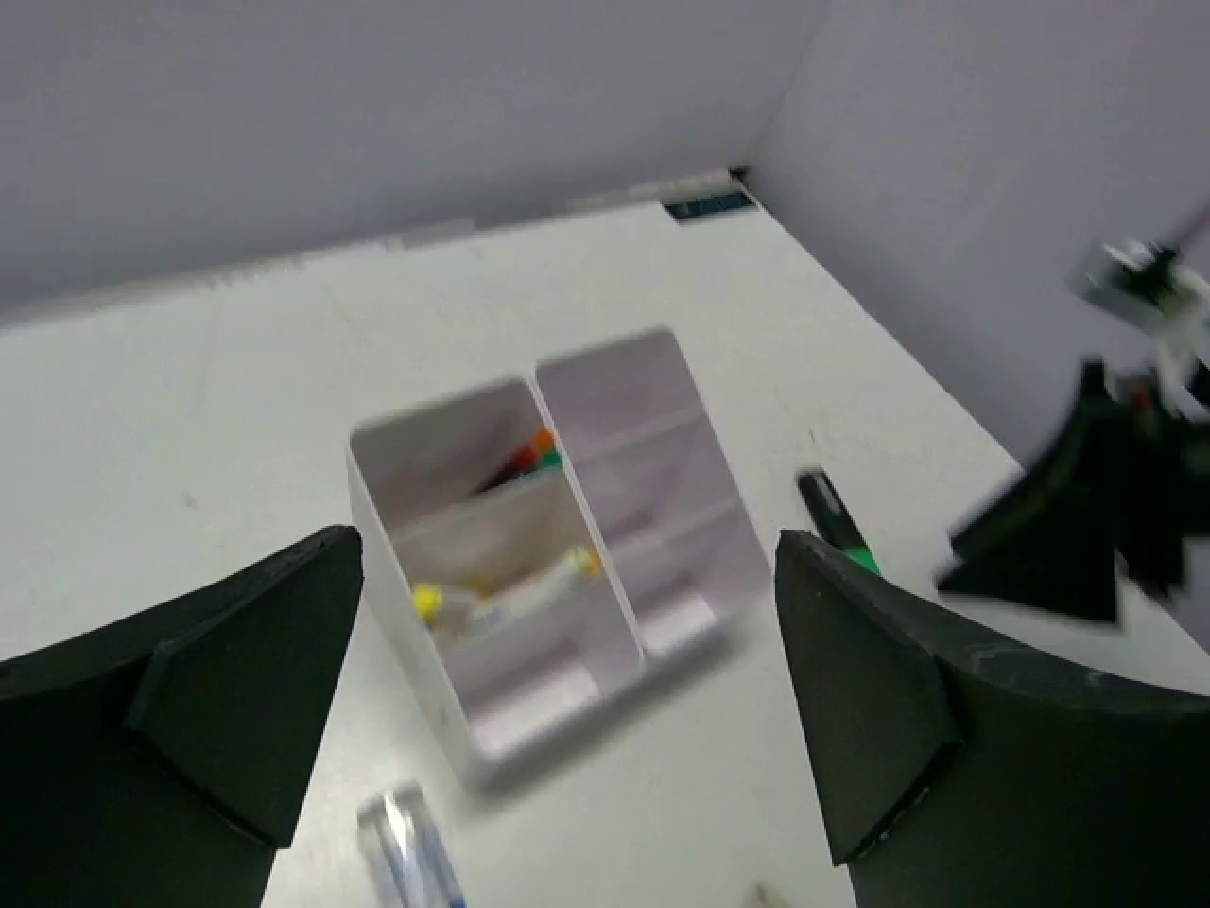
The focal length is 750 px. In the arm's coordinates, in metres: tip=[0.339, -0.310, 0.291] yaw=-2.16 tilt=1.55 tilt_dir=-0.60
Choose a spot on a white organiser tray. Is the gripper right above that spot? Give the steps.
White organiser tray: at (645, 490)
Where the gripper would land: (433, 822)
Offset right in the image ≈ 0.103 m
Offset up in the image ≈ 0.191 m
Image right, in the arm's axes = (cos(yaw), sin(yaw)) = (cos(-2.16), sin(-2.16)) = (-0.556, -0.831)
Image up, in the arm's axes = (-sin(yaw), cos(yaw)) = (0.831, -0.556)
Move = offset right × image right + offset up × image up = 0.103 × (-0.556, -0.831) + 0.191 × (0.831, -0.556) = (0.101, -0.192) m
New position = tip + move = (0.339, -0.310) + (0.101, -0.192) = (0.440, -0.502) m
Length of the move = √(0.101² + (-0.192)²) = 0.217 m
Lined up (within 0.02 m)? 0.217 ≥ 0.02, so no
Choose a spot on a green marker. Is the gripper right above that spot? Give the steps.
Green marker: at (834, 521)
Where the gripper would land: (433, 822)
Offset right in the image ≈ 0.253 m
Offset up in the image ≈ 0.210 m
Image right, in the arm's axes = (cos(yaw), sin(yaw)) = (cos(-2.16), sin(-2.16)) = (-0.556, -0.831)
Image up, in the arm's axes = (-sin(yaw), cos(yaw)) = (0.831, -0.556)
Move = offset right × image right + offset up × image up = 0.253 × (-0.556, -0.831) + 0.210 × (0.831, -0.556) = (0.034, -0.327) m
New position = tip + move = (0.339, -0.310) + (0.034, -0.327) = (0.373, -0.637) m
Length of the move = √(0.034² + (-0.327)²) = 0.329 m
Lined up (within 0.02 m)? 0.329 ≥ 0.02, so no
